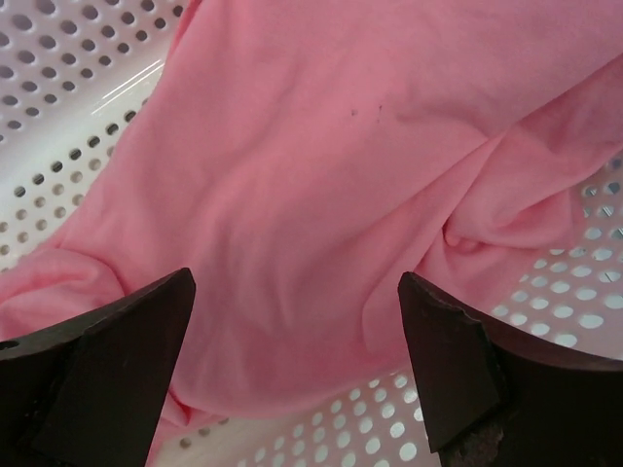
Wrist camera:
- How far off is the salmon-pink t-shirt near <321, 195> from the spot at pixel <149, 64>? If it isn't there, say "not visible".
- 12.0cm
